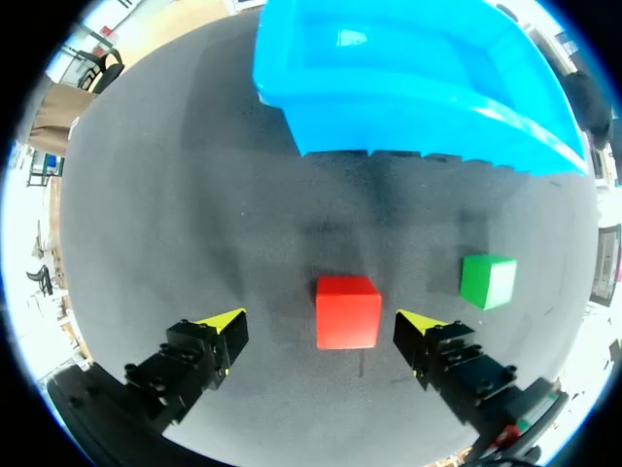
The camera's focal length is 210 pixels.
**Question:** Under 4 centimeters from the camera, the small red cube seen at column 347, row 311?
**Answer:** No

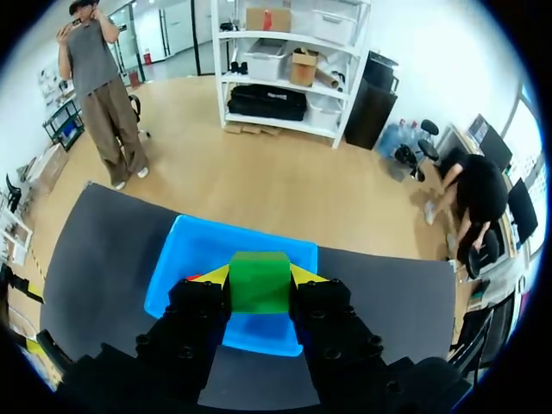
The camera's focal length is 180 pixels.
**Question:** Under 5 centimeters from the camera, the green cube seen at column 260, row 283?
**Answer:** No

